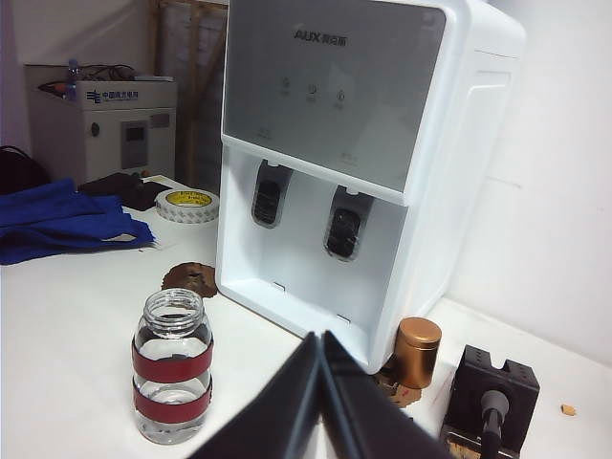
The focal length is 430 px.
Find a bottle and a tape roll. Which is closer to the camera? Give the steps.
Bottle: pixel (173, 338), depth ≈ 33.5 cm
Tape roll: pixel (182, 206), depth ≈ 77.4 cm
Compare the depths: 33.5 < 77.4
Closer to the camera: bottle
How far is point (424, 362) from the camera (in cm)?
46.7
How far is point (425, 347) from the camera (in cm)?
45.9
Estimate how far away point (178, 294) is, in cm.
35.3
